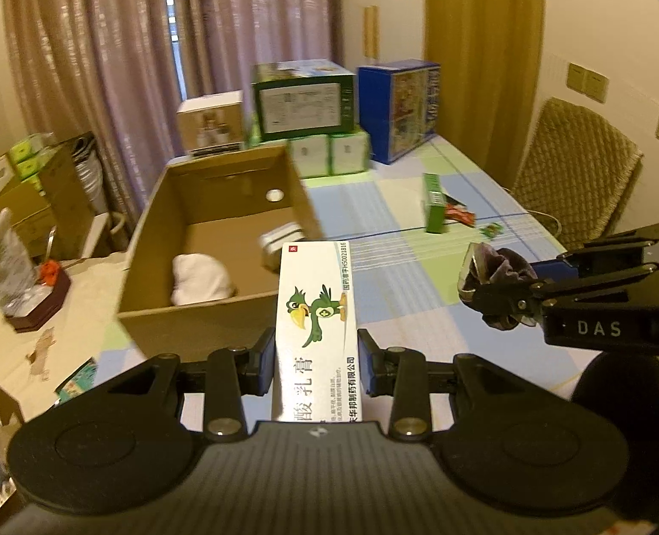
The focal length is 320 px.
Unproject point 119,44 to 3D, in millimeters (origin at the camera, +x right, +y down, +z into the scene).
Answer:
(-1015, -1080, 999)

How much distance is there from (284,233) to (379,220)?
0.203 m

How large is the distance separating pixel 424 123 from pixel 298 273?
774 millimetres

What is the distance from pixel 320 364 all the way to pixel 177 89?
5.388ft

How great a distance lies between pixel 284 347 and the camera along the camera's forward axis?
13.9cm

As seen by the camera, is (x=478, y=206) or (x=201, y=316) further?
(x=478, y=206)

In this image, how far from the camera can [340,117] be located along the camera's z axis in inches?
23.63

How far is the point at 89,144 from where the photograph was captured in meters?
1.150

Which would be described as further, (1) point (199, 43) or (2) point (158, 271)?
(1) point (199, 43)

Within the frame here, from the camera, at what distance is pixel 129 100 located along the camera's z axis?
1.226 meters

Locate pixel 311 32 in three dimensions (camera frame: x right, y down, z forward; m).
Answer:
(-0.077, -1.170, 1.268)

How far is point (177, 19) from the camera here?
1.006 meters

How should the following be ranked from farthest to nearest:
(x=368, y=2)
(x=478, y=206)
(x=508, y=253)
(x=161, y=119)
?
(x=161, y=119)
(x=368, y=2)
(x=478, y=206)
(x=508, y=253)

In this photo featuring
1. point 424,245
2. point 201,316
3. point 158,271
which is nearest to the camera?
point 201,316

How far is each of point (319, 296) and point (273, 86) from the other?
524 mm

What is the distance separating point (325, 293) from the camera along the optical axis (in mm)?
156

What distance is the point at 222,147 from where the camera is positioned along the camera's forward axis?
616 mm

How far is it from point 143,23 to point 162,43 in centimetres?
16.3

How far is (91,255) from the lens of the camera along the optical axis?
1022mm

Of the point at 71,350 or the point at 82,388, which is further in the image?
the point at 71,350

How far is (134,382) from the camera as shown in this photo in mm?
75

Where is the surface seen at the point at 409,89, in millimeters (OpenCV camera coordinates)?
(189, -412, 643)

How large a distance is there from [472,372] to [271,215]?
530 millimetres
